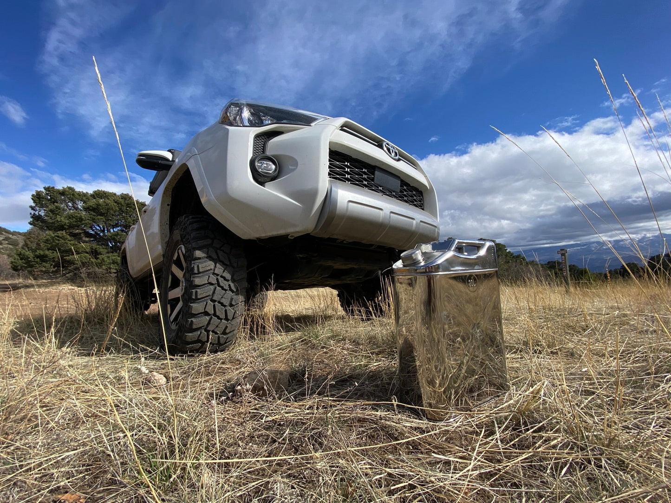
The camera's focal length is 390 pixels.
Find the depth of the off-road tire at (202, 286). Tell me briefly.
That's 2.45 m.
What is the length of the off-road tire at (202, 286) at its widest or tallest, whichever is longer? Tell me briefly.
Maybe 0.88 m.
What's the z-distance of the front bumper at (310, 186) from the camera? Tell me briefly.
2.32 m.
